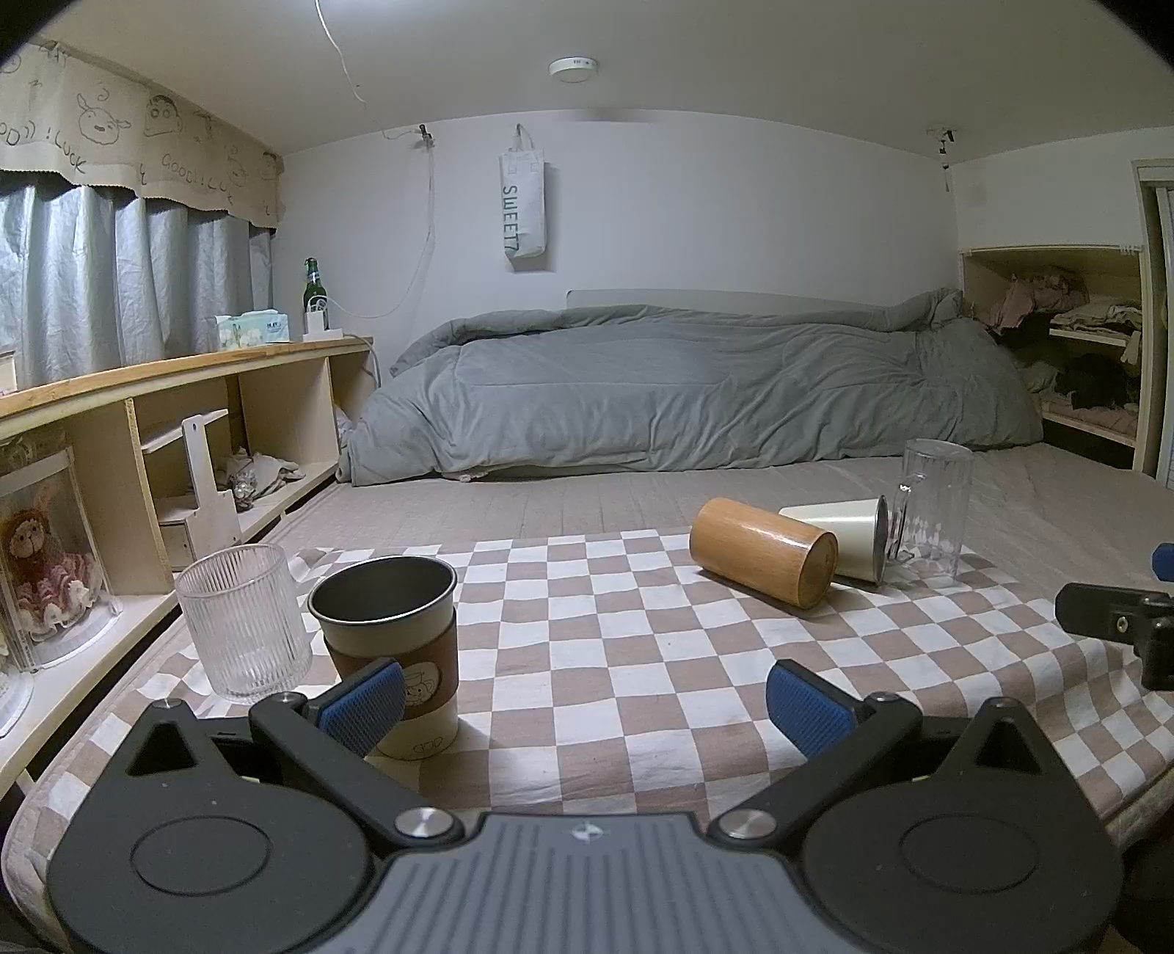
Centring the wooden cup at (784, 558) horizontally in the frame: does it need to travel right or left?
left
Hey, quick question: would the wooden cup be too wide for the gripper if the fingers open to 2.8 cm? Reply YES or NO.
YES
Hey, how would you shift the wooden cup at (784, 558) so it ends up where the checkered cloth at (613, 671) is? Use the camera's left/right, up/down and forward/back. Report lengths in centimeters.
14.1 cm to the left, then 7.8 cm down, then 4.6 cm back
